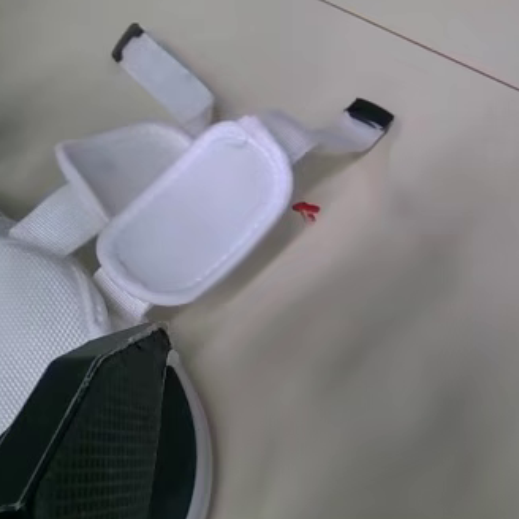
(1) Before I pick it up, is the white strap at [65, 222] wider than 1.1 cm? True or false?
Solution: True
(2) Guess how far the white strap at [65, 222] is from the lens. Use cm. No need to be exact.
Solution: The depth is 22 cm.
